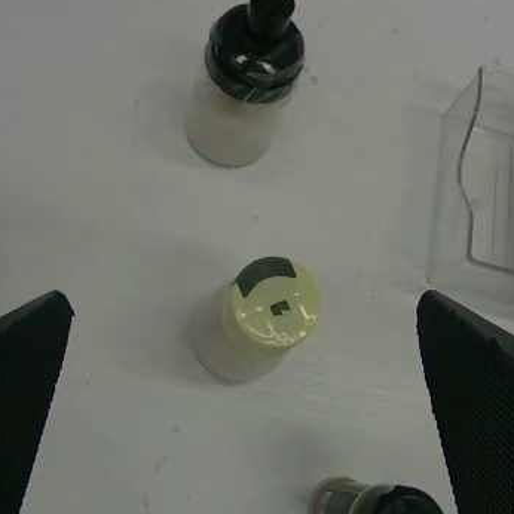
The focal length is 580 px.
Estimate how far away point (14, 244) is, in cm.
37.4
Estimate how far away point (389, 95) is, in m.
0.48
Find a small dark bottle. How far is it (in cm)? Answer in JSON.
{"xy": [247, 80], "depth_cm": 32.4}
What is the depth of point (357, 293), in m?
0.42
